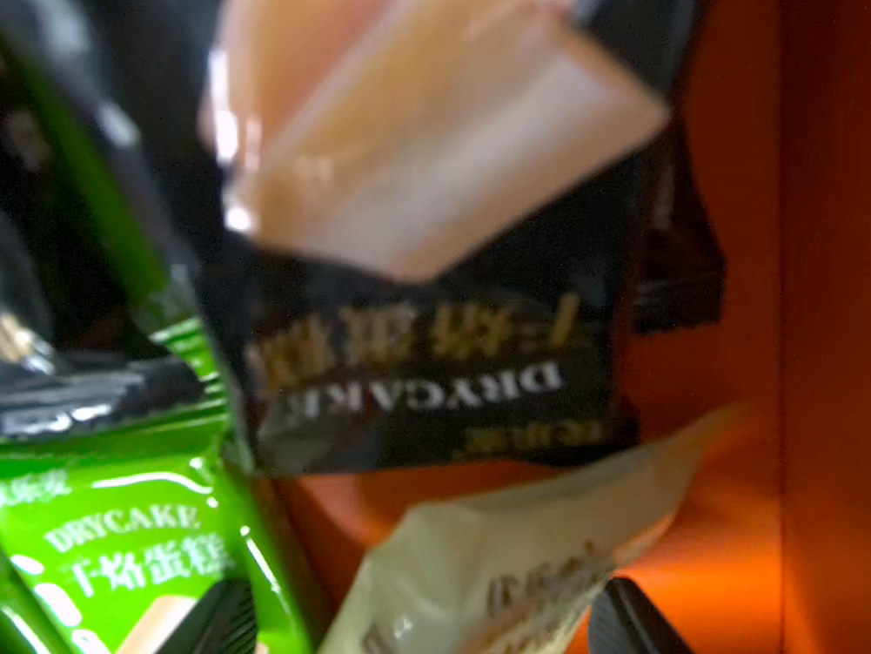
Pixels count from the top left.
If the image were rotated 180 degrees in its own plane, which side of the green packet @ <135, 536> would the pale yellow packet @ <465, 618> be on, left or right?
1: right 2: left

2

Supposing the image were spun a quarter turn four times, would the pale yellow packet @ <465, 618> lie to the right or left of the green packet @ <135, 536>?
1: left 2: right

2

